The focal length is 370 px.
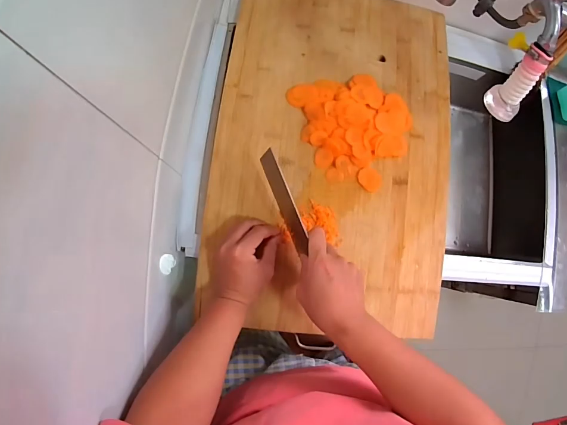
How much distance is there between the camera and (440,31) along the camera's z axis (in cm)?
55.9

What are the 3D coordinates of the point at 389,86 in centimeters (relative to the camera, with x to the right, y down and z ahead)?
(16.5, -20.1, 53.7)

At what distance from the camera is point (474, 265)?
21.62 inches

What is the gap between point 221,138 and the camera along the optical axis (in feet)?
1.71

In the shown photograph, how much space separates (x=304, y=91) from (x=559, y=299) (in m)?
0.61

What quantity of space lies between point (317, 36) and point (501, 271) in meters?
0.50

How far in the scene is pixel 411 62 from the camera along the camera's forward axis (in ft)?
1.79

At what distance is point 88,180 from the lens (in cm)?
34.4

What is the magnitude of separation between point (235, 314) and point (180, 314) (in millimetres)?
169

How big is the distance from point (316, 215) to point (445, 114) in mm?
271

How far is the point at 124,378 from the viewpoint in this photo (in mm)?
331

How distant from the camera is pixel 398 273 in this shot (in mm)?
514

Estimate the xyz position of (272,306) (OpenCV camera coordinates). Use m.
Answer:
(-0.016, 0.132, 0.505)

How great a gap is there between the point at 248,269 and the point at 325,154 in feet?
0.65

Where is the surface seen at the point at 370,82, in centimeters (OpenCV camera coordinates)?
(13.0, -19.9, 52.4)

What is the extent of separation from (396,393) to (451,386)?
58mm

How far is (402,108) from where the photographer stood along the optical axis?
1.730 ft

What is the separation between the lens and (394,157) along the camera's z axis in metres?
0.53
